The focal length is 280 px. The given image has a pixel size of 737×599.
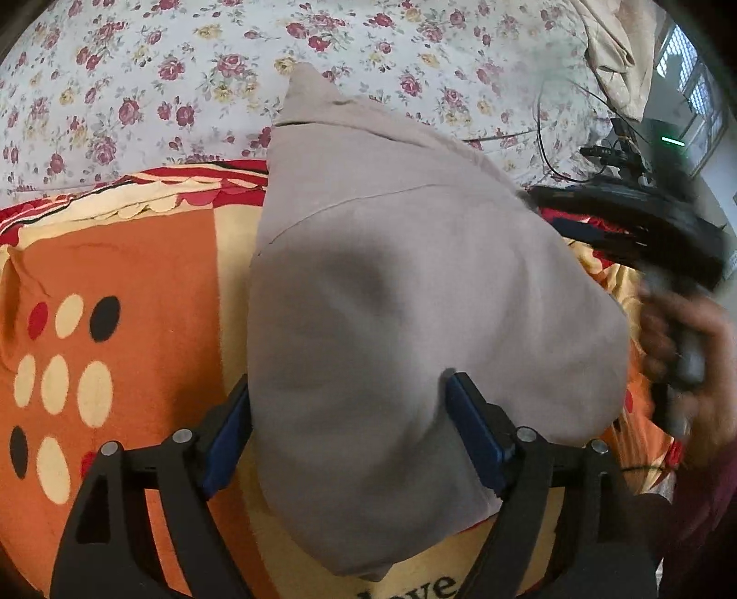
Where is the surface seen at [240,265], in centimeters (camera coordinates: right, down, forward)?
(-7.7, -2.5, 17.9)

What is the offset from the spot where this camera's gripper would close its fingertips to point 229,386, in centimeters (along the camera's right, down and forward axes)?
(-6.6, 1.0, 0.3)

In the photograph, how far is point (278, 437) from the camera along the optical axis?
0.310 ft

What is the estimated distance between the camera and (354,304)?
0.11 meters

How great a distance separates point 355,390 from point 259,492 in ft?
0.23

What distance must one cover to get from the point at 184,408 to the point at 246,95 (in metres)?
0.27

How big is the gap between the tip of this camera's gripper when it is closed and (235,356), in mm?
67

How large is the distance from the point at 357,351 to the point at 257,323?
0.139 feet

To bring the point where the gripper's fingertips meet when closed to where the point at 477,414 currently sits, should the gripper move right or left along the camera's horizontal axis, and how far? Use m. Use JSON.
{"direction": "right", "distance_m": 0.041}

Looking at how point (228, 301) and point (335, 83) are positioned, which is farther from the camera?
point (335, 83)

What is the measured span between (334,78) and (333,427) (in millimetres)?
301

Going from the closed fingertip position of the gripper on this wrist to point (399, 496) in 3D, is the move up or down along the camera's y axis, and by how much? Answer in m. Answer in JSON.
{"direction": "down", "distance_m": 0.038}

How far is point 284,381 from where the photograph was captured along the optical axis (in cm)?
10.0

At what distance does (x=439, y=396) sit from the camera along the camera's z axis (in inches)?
4.19

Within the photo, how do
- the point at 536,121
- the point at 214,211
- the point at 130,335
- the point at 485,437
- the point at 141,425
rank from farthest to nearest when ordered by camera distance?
the point at 536,121 → the point at 214,211 → the point at 130,335 → the point at 141,425 → the point at 485,437

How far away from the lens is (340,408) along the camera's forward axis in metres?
0.10

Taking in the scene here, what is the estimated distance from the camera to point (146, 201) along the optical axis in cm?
19.5

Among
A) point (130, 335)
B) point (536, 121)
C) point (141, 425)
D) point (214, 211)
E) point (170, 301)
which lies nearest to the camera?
point (141, 425)

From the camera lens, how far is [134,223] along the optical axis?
17.8cm

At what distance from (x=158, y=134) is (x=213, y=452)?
28.4cm

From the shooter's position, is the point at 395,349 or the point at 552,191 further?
the point at 552,191

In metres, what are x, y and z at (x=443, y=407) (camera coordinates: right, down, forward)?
(0.036, 0.043, 0.106)

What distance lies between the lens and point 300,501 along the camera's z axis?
8.6cm

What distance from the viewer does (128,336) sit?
12.5 centimetres

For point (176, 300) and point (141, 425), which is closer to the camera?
point (141, 425)

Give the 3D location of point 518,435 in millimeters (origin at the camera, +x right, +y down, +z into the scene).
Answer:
(49, 40, 69)

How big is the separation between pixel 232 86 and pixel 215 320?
223mm
